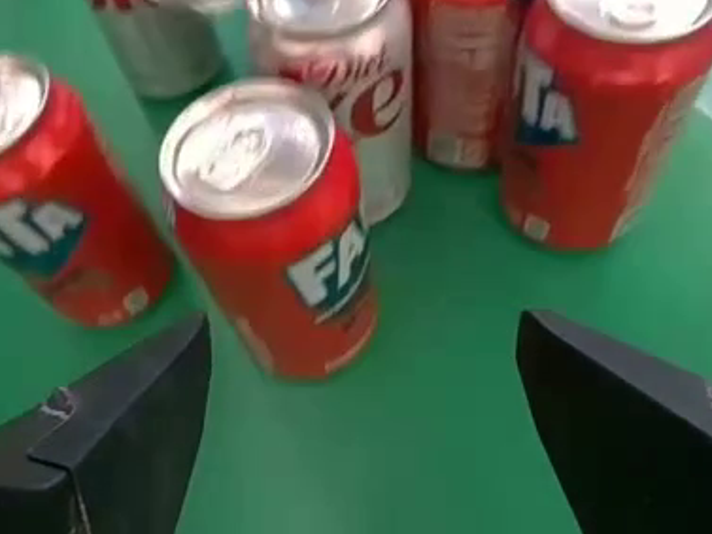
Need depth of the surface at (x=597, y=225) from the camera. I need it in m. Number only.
0.269
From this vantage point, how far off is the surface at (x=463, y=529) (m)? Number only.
0.241
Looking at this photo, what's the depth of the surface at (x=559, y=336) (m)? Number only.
0.095
